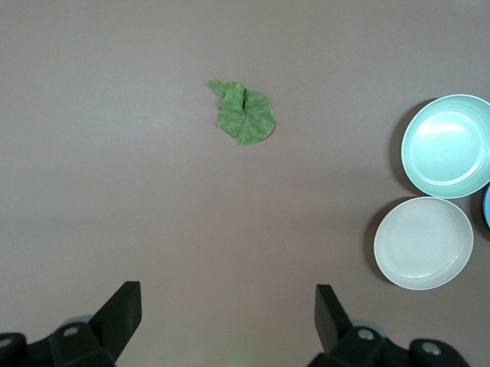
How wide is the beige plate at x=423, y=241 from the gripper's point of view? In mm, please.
around 199 mm
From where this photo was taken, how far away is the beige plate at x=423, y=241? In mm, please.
around 613 mm
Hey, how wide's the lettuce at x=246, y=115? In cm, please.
around 10.6 cm
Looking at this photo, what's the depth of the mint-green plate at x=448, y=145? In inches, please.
around 22.8 in
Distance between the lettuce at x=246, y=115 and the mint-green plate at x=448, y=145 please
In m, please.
around 0.403 m
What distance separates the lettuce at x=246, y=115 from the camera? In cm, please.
around 58.1 cm
